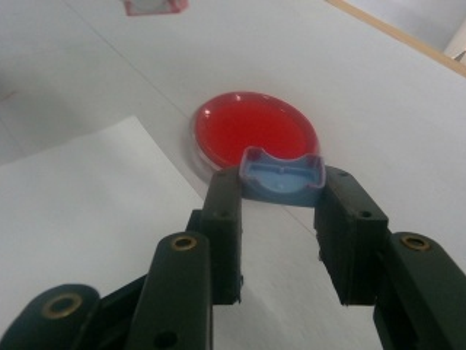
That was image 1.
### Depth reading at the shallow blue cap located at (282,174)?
8.5 cm

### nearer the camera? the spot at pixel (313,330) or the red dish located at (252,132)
the spot at pixel (313,330)

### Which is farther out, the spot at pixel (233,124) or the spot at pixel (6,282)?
the spot at pixel (233,124)

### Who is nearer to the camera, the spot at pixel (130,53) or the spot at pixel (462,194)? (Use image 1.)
the spot at pixel (462,194)

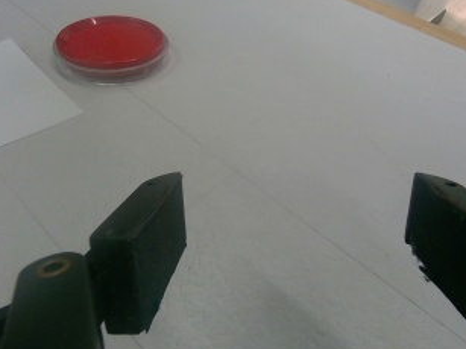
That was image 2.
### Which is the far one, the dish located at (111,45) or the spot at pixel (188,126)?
the dish located at (111,45)

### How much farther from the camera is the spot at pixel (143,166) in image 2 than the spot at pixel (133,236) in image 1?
4.2 cm

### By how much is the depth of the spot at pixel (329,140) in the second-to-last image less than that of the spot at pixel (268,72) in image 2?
4.6 cm

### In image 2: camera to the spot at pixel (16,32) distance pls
27.9 cm

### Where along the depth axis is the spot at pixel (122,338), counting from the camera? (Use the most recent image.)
13.1 cm

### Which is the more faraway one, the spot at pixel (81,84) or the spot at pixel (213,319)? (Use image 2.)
the spot at pixel (81,84)

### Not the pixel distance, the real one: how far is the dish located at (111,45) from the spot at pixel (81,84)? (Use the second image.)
3.7 cm

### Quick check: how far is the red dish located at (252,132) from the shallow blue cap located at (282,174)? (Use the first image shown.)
11.1 cm

